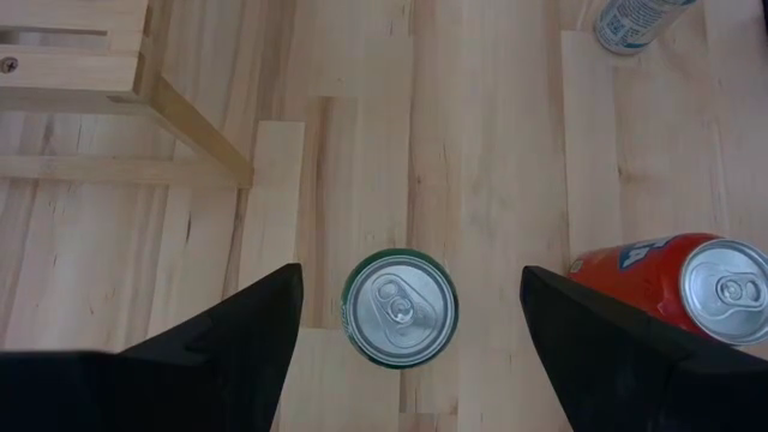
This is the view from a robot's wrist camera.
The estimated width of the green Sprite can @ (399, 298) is 5.9 centimetres.
